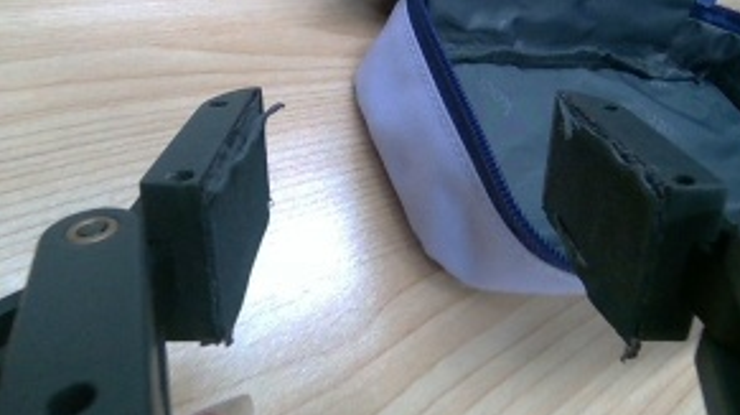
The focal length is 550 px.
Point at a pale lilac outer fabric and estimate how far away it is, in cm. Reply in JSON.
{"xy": [469, 240], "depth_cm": 15.8}
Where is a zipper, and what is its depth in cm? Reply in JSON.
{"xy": [723, 19], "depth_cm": 27.7}
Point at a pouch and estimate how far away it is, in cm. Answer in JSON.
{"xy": [555, 3], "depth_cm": 24.9}
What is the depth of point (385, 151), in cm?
18.3
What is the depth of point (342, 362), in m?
0.150
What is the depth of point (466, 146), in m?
0.155
